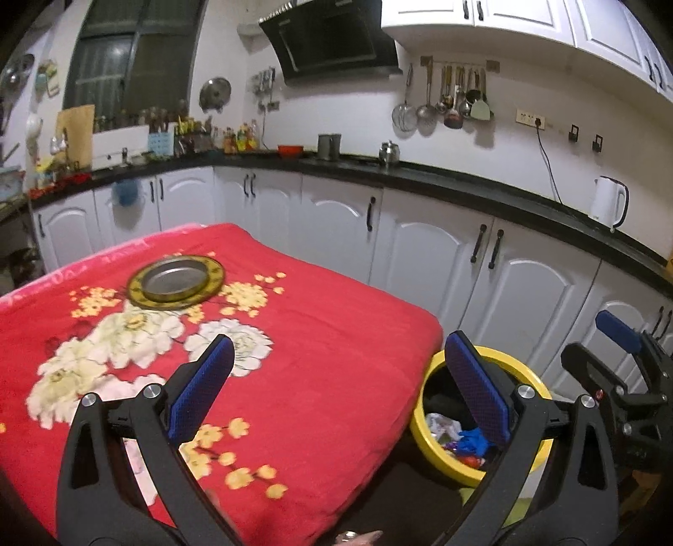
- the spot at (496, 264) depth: 0.695 m.
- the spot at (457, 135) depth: 1.098 m.
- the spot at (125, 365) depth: 0.224 m.
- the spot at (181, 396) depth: 0.065 m.
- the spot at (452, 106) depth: 1.038 m.
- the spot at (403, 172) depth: 0.995 m.
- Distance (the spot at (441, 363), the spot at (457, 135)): 1.182 m.
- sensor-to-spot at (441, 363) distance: 0.393 m.
